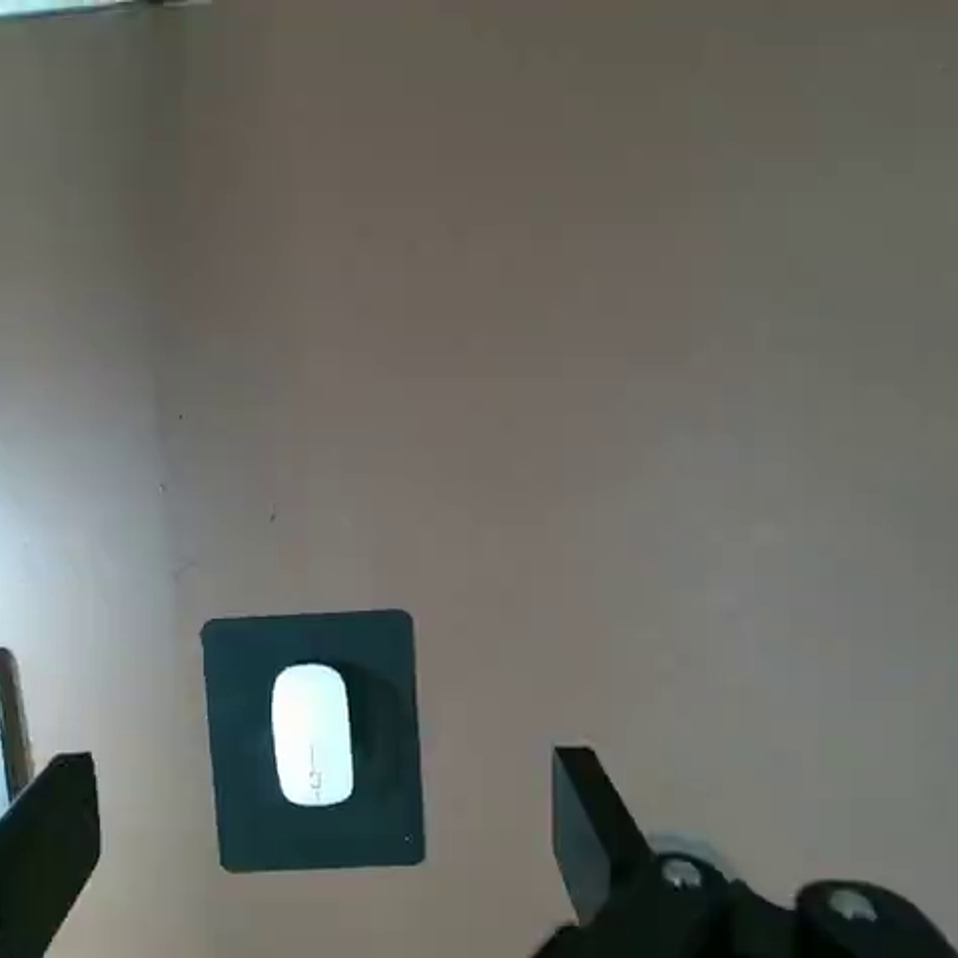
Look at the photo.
- length (the mouse at (314, 737)): 4.3 in.
- the mouse at (314, 737) distance from viewpoint: 22.8 in.
- the mouse at (314, 737) grip opening: 2.3 in.
